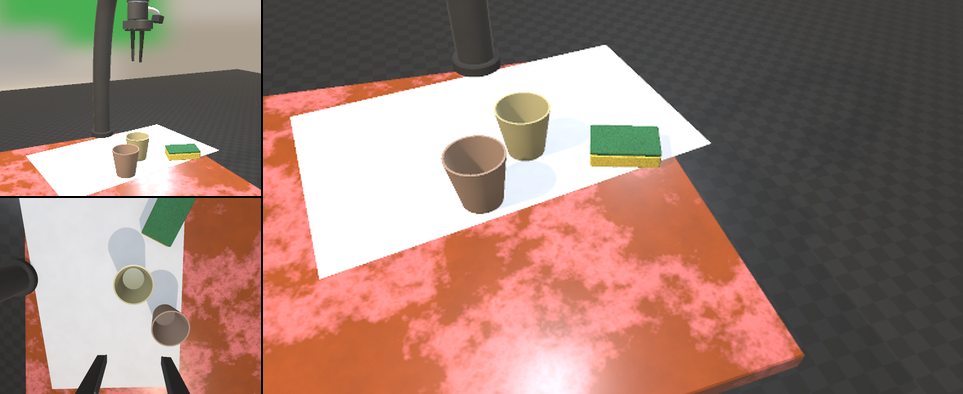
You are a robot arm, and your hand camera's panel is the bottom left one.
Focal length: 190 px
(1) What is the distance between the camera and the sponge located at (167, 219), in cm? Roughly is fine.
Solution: 39 centimeters
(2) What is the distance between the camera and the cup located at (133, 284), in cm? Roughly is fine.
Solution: 45 centimeters
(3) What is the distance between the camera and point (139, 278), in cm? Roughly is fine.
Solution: 45 centimeters
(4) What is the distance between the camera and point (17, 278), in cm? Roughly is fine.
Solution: 39 centimeters
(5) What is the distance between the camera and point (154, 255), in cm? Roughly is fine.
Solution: 44 centimeters
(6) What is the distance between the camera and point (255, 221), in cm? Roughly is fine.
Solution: 42 centimeters
